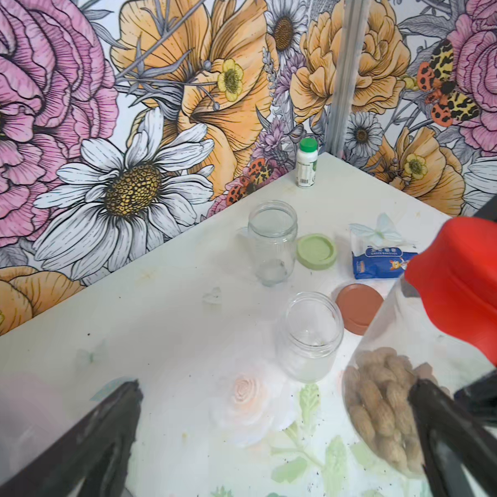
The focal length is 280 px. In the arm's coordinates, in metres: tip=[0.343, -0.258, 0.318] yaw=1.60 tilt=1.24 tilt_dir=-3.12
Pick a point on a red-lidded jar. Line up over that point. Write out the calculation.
Red-lidded jar: pixel (488, 297)
Where the gripper would land: (275, 489)
Gap right in the image ≈ 0.078 m
Gap up in the image ≈ 0.028 m
Image right, in the arm's axes = (cos(yaw), sin(yaw)) = (cos(1.60), sin(1.60)) = (-0.029, 1.000)
Image up, in the arm's axes = (-sin(yaw), cos(yaw)) = (-1.000, -0.029)
Move = gap right × image right + gap up × image up = 0.078 × (-0.029, 1.000) + 0.028 × (-1.000, -0.029) = (-0.030, 0.077) m
New position = tip + move = (0.343, -0.258) + (-0.030, 0.077) = (0.313, -0.181) m
Distance to move = √((-0.030)² + 0.077²) = 0.083 m
Lined up already (within 0.02 m)? 0.083 ≥ 0.02, so no
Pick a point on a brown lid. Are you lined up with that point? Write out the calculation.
Brown lid: pixel (358, 299)
Where the gripper would land: (275, 489)
Gap right in the image ≈ 0.140 m
Gap up in the image ≈ 0.232 m
Image right, in the arm's axes = (cos(yaw), sin(yaw)) = (cos(1.60), sin(1.60)) = (-0.029, 1.000)
Image up, in the arm's axes = (-sin(yaw), cos(yaw)) = (-1.000, -0.029)
Move = gap right × image right + gap up × image up = 0.140 × (-0.029, 1.000) + 0.232 × (-1.000, -0.029) = (-0.236, 0.133) m
New position = tip + move = (0.343, -0.258) + (-0.236, 0.133) = (0.107, -0.125) m
Distance to move = √((-0.236)² + 0.133²) = 0.271 m
Lined up (within 0.02 m)? 0.271 ≥ 0.02, so no
